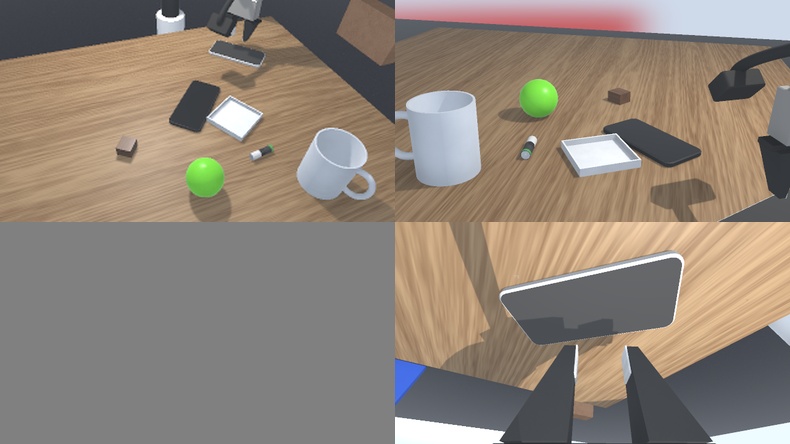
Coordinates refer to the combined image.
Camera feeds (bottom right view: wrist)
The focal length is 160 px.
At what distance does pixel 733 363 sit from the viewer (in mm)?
1446

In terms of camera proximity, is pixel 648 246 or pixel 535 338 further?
pixel 535 338

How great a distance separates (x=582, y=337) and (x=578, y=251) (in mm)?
84

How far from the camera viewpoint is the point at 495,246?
0.12 m

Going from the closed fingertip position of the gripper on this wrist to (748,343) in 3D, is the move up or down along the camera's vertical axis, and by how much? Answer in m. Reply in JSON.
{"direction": "down", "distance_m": 0.065}

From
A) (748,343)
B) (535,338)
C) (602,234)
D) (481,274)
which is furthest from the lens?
(748,343)

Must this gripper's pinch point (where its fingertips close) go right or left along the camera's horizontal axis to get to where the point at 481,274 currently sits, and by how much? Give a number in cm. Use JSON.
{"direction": "left", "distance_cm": 9.6}

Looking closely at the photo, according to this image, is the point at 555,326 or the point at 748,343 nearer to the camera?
the point at 555,326

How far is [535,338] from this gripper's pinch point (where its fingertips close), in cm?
8.5

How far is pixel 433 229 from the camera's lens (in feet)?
0.35

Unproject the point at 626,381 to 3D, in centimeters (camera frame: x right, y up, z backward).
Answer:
(2.3, -3.3, -11.1)

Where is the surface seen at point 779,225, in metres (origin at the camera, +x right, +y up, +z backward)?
(0.119, 0.069, -0.102)

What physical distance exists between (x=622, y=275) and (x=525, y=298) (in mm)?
83

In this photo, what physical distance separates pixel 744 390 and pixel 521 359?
253.9cm

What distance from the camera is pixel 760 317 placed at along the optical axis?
0.16 m

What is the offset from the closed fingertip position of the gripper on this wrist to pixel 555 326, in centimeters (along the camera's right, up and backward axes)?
(-4.3, 2.1, -3.7)

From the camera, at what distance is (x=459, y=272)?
0.13 meters

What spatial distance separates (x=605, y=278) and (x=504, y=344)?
0.484ft

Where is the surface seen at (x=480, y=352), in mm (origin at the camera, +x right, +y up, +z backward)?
(-144, -25, -208)

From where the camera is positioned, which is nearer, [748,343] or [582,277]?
[582,277]

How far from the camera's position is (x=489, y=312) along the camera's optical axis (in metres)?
0.16

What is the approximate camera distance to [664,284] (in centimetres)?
12.5

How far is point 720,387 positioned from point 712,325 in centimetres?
216.8

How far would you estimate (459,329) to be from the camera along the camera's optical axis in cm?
17.8

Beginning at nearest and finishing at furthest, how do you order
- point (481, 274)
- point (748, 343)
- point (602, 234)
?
1. point (602, 234)
2. point (481, 274)
3. point (748, 343)

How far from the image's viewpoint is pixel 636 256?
0.386ft

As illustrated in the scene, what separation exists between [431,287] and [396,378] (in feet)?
6.86
